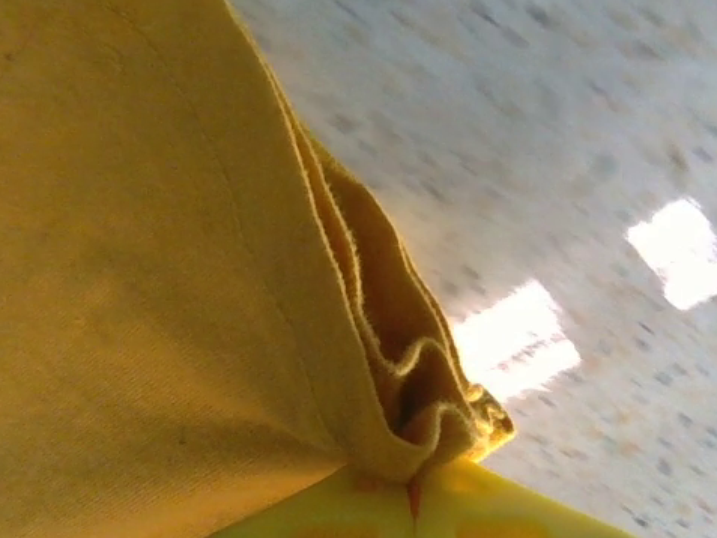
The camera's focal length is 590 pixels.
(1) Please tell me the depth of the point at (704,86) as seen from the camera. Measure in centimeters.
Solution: The camera is 8.9 centimeters from the point at (704,86).
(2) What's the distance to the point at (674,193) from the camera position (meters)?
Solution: Its depth is about 0.097 meters.
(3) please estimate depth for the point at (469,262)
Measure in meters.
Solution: That's 0.107 meters.
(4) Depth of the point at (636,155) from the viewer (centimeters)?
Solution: About 9.5 centimeters from the camera.
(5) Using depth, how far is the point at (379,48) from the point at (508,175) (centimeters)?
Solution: Estimated: 3.0 centimeters.
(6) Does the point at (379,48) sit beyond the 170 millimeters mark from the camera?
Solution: No
